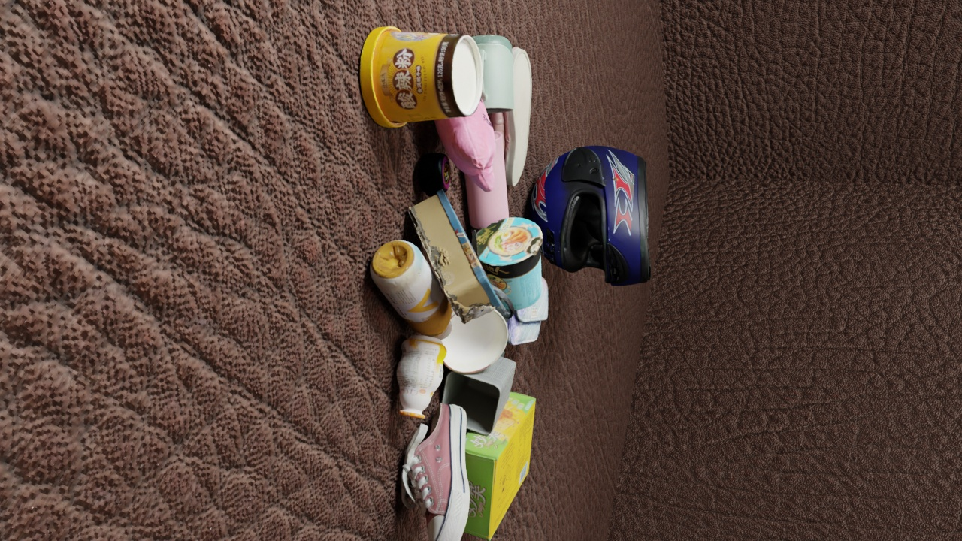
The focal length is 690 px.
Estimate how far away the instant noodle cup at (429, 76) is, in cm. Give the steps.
Endpoints: (359, 76), (483, 76)
Actual size ~ 14.7 cm
Size in the image = 483 - 359 = 124 px
Depth = focal length * actual size / size in the image = 690 * 14.7 / 124 = 81.8 cm
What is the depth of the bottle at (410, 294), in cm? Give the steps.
Endpoints: (384, 244), (441, 336)
Actual size ~ 14.3 cm
Size in the image = sqrt((441 - 384)**2 + (336 - 244)**2) = 108 px
Depth = focal length * actual size / size in the image = 690 * 14.3 / 108 = 91.4 cm
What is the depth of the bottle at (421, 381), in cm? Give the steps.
Endpoints: (427, 336), (410, 416)
Actual size ~ 11.1 cm
Size in the image = sqrt((427 - 410)**2 + (416 - 336)**2) = 82 px
Depth = focal length * actual size / size in the image = 690 * 11.1 / 82 = 93.4 cm
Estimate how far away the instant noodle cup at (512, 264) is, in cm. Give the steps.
Endpoints: (516, 217), (516, 311)
Actual size ~ 14.9 cm
Size in the image = 311 - 217 = 94 px
Depth = focal length * actual size / size in the image = 690 * 14.9 / 94 = 109.4 cm
